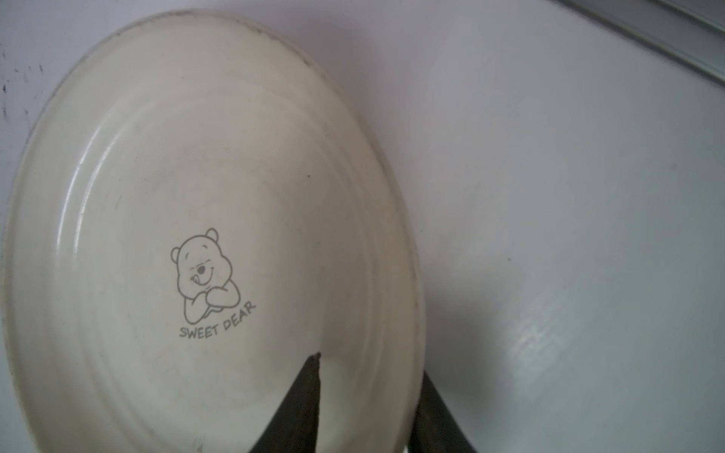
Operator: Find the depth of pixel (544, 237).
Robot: About 3.3 in.
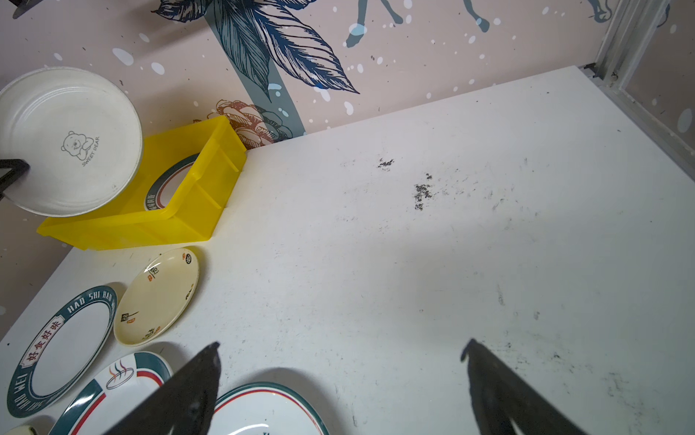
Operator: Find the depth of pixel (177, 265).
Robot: About 17.2 in.
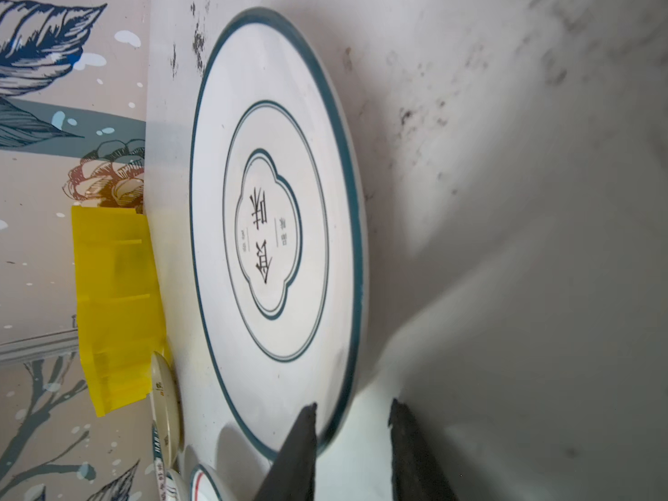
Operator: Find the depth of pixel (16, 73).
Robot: About 16.0 in.
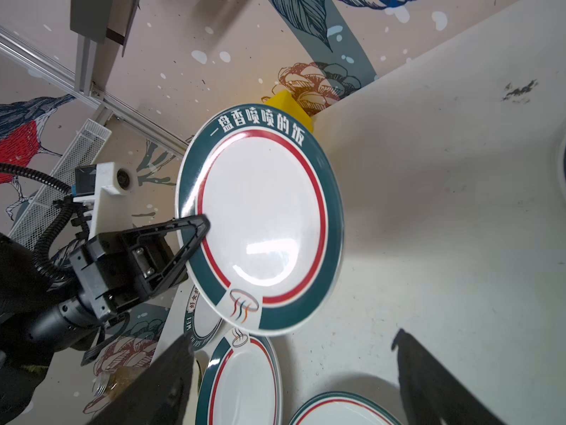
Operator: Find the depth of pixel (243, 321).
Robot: About 8.4 in.
